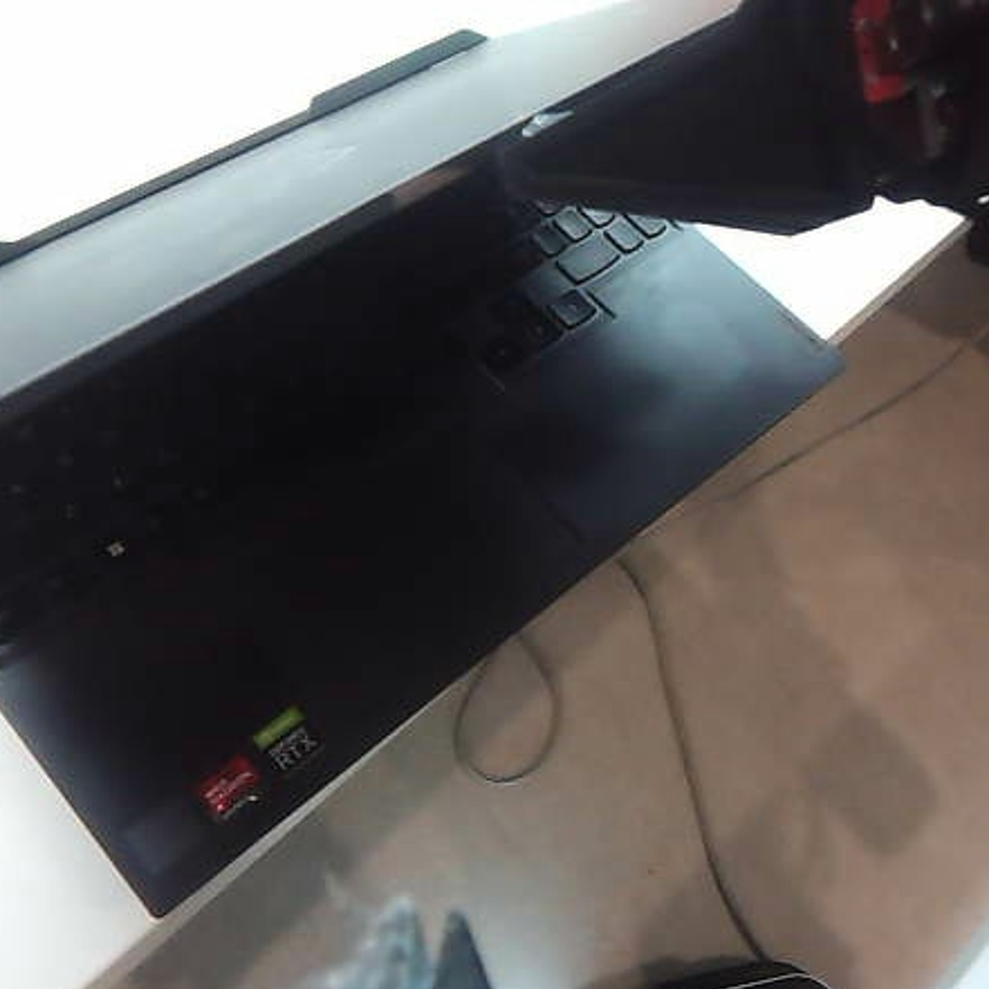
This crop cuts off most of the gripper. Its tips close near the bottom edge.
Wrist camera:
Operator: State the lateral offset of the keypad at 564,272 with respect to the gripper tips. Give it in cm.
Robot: Approximately 2.3 centimeters to the right.
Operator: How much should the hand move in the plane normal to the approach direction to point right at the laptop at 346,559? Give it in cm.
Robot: It's 5.8 centimeters to the left and 10.8 centimeters down.
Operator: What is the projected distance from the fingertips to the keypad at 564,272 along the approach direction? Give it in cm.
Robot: 39.5 centimeters or so.
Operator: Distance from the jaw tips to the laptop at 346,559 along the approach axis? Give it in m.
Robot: Estimated 0.258 meters.
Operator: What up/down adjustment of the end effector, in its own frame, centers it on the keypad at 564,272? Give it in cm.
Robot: Go 3.7 centimeters down.
